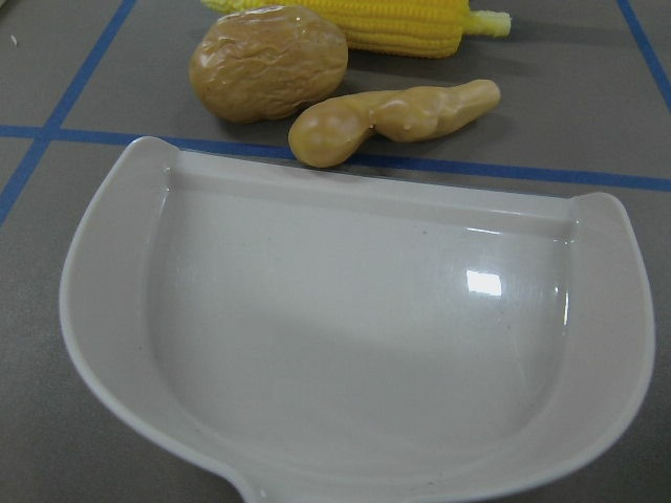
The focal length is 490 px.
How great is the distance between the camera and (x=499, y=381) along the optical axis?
20.9 centimetres

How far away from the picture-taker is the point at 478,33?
0.326 metres

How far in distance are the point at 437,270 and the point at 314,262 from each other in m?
0.061

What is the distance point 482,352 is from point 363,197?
0.102m

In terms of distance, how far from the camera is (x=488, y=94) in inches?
11.33

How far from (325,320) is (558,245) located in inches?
4.97

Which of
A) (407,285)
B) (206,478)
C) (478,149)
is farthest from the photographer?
(478,149)

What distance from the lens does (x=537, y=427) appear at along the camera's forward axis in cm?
19.6

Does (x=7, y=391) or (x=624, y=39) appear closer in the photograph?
(x=7, y=391)

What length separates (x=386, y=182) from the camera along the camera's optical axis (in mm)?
273

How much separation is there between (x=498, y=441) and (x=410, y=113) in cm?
17.1

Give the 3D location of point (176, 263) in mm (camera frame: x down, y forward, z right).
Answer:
(5, 240, -78)

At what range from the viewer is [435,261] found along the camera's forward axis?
244 millimetres

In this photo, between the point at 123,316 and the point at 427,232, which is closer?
the point at 123,316

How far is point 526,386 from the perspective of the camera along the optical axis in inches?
8.21

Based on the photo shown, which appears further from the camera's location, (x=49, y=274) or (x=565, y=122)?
(x=565, y=122)

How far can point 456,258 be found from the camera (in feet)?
0.803

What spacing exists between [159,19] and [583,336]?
0.355m

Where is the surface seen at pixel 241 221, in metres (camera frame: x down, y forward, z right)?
(-0.017, 0.255, -0.049)

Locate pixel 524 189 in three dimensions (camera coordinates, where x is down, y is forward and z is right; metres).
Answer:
(-0.037, 0.277, 0.107)

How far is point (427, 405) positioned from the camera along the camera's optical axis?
0.203m

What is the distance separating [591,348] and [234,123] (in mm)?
231

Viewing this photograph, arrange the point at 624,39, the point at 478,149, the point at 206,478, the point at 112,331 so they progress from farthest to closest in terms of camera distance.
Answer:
the point at 624,39 → the point at 478,149 → the point at 112,331 → the point at 206,478
